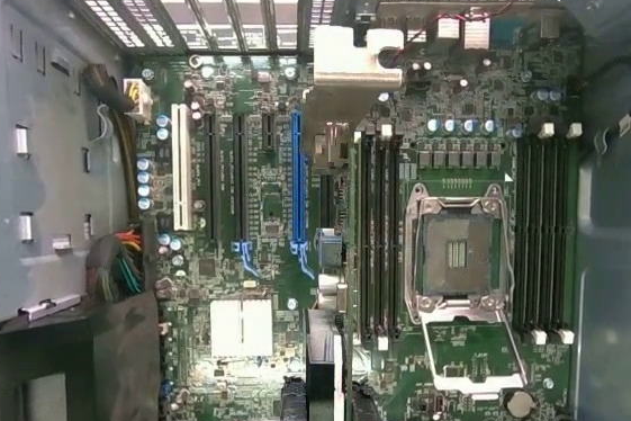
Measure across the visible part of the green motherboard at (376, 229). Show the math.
Physical size ≈ 30.5 cm
Opposite edges: (158, 229), (574, 229)
Apparent size = 574 - 158 = 416 px
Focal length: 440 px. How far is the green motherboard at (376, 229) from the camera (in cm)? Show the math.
Depth = focal length × physical size / apparent size = 440 × 30.5 / 416 = 32.3 cm
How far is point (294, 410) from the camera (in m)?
0.13
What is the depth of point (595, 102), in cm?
30.6
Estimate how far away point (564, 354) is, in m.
0.34
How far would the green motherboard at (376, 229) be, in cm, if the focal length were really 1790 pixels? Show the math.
Depth = focal length × physical size / apparent size = 1790 × 30.5 / 416 = 131.2 cm
